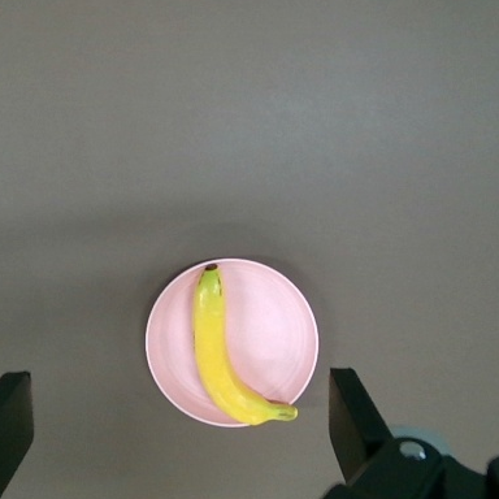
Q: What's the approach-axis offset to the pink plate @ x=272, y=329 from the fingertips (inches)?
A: 16.1in
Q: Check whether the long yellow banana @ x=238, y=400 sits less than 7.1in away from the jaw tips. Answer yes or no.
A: No
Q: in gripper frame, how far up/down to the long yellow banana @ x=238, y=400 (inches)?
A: 8.5in down
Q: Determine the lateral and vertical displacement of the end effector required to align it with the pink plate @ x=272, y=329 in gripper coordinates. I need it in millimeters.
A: 83mm to the right, 145mm down
